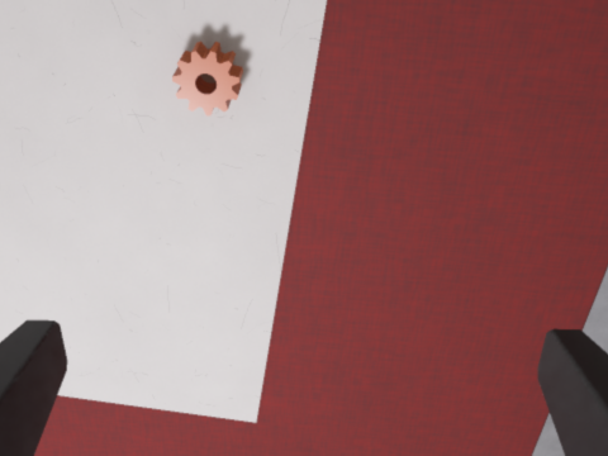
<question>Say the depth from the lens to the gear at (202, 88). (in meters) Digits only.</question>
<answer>0.288</answer>
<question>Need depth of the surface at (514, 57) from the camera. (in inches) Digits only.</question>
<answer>11.2</answer>
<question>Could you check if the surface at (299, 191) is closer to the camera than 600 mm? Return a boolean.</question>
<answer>true</answer>
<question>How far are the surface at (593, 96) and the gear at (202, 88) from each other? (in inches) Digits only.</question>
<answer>6.8</answer>
